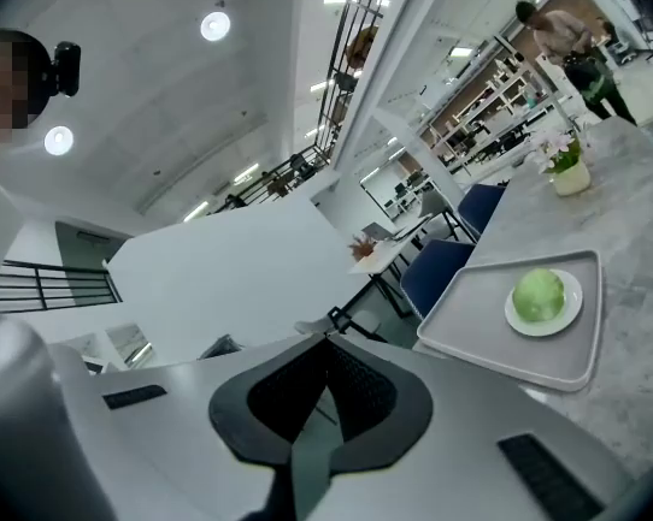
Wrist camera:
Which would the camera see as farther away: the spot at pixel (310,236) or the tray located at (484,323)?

The spot at pixel (310,236)

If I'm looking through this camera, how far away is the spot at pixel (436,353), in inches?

14.9 inches

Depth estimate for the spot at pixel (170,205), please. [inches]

182.0 inches

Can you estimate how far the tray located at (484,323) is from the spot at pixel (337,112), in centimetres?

467.0 centimetres

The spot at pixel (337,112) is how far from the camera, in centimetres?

339.2 centimetres

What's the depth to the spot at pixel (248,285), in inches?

106.6 inches

